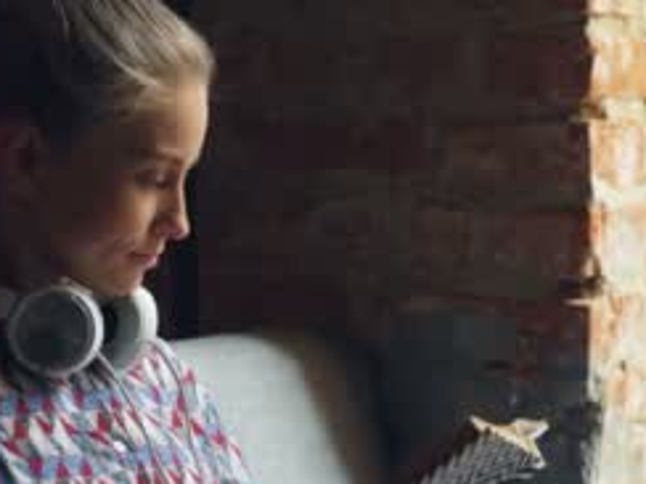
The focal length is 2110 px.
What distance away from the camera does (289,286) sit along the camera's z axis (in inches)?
93.5

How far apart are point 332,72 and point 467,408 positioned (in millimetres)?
400

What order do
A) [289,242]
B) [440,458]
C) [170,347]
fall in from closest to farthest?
[440,458]
[170,347]
[289,242]

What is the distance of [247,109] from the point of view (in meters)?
2.39

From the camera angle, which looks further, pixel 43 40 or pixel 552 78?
pixel 552 78

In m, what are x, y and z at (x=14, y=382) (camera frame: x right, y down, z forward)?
(-0.23, 0.11, 1.62)

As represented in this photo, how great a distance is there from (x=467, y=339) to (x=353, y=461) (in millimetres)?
181

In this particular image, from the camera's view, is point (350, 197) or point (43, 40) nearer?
point (43, 40)

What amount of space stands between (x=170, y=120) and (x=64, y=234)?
120mm

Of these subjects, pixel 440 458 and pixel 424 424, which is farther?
pixel 424 424

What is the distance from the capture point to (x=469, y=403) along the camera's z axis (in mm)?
2252

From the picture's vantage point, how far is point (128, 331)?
168 centimetres

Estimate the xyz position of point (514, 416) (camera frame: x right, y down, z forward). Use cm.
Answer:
(20, 18, 222)

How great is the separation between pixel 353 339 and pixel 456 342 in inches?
5.2

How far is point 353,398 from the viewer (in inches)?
88.2

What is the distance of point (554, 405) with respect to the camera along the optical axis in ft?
7.19

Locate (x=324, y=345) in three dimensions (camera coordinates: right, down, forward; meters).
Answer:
(0.00, 0.11, 2.26)

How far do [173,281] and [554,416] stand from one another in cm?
50

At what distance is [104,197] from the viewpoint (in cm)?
163

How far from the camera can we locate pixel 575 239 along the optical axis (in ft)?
7.09

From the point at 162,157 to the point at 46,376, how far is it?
0.63 feet

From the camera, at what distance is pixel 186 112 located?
5.44 ft

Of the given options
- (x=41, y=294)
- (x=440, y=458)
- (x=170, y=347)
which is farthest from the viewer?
(x=170, y=347)
